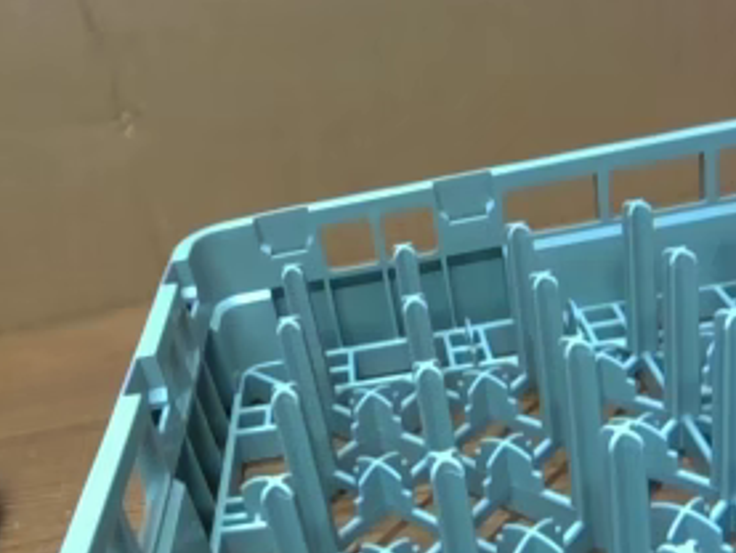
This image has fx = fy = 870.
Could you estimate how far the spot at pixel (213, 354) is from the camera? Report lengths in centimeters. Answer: Around 44.0 cm.
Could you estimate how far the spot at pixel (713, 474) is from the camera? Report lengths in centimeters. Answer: Around 35.4 cm.
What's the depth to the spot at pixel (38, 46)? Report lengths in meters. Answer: Around 0.554 m.
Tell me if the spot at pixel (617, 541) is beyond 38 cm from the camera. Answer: No.
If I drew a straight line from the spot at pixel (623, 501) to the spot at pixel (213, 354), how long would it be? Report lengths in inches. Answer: Around 9.1 in.
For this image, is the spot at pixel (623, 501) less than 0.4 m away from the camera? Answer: Yes.
